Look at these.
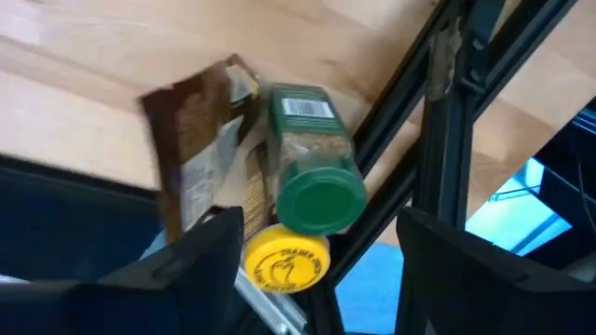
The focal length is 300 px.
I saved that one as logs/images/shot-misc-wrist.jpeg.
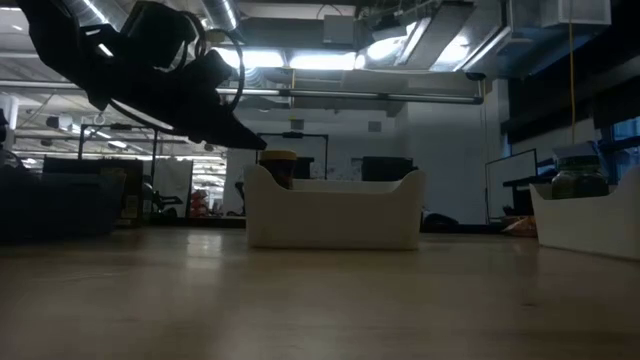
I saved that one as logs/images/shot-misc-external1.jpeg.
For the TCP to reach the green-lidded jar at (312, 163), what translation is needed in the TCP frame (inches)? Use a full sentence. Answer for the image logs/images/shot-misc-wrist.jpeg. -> My fingers reach the green-lidded jar at (312, 163) once I move 0.1 in left, 0.2 in up and 1.5 in forward.
